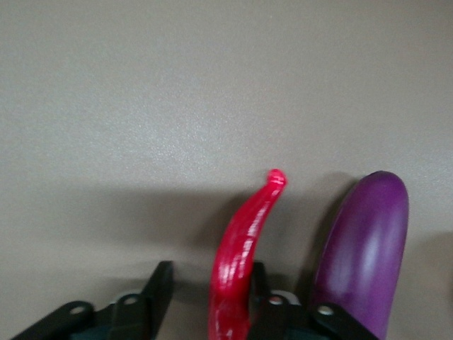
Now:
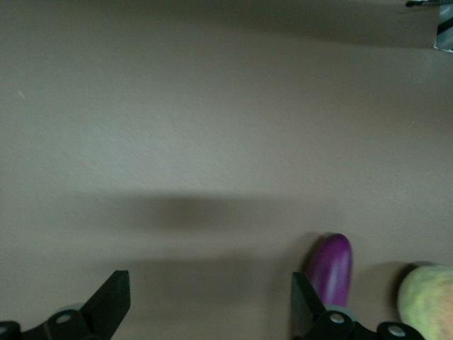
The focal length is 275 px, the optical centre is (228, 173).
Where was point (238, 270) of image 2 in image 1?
[217, 221]
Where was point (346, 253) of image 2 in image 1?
[399, 201]
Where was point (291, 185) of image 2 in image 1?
[311, 95]
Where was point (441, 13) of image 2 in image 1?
out of view
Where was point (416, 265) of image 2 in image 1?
out of view
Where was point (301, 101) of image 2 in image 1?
out of view
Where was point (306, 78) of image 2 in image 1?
out of view
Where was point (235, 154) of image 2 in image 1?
[223, 37]
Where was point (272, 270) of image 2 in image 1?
[273, 227]
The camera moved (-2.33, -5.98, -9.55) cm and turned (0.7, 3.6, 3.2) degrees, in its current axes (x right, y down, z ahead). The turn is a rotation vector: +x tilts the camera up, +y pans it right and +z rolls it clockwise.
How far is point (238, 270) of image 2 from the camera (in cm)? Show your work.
Match in image 1: (217, 221)
Lens distortion: small
With the camera's turn undone = (217, 221) rotated by (-0.7, -3.6, -3.2) degrees = (202, 226)
Shift in y = 226 − 270 = -44 px
Pixels from centre = 226 − 173 = 53 px
Depth = (focal length × move down − pixels from centre × move ahead) ÷ shift = (275 × (-5.98) − 53 × (-9.55)) ÷ (-44) = (-1644.5 − (-506.15)) ÷ (-44) = -1138.35 ÷ (-44) = 25.9 cm
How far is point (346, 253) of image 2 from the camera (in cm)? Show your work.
Match in image 1: (399, 201)
Lens distortion: small
With the camera's turn undone = (399, 201) rotated by (-0.7, -3.6, -3.2) degrees = (377, 195)
Shift in y = 195 − 253 = -58 px
Pixels from centre = 195 − 173 = 22 px
Depth = (focal length × move down − pixels from centre × move ahead) ÷ shift = (275 × (-5.98) − 22 × (-9.55)) ÷ (-58) = (-1644.5 − (-210.1)) ÷ (-58) = -1434.4 ÷ (-58) = 24.7 cm
